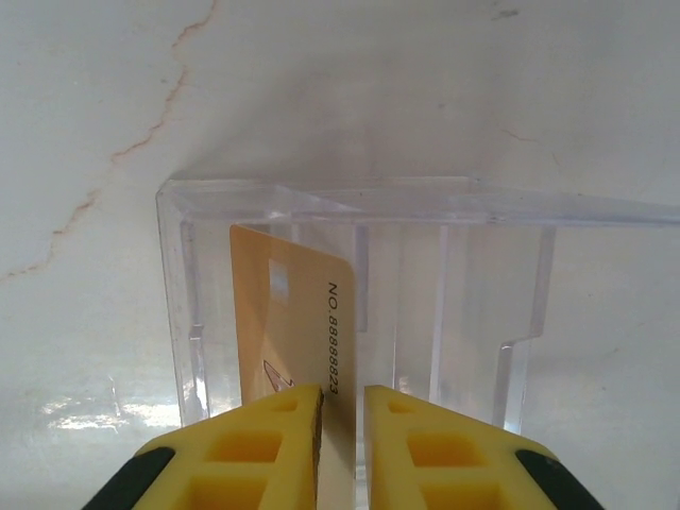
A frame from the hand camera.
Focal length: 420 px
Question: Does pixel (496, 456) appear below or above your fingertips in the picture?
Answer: below

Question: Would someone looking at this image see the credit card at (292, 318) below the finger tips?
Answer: no

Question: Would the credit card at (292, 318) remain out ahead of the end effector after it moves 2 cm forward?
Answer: no

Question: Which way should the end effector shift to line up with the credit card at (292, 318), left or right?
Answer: left

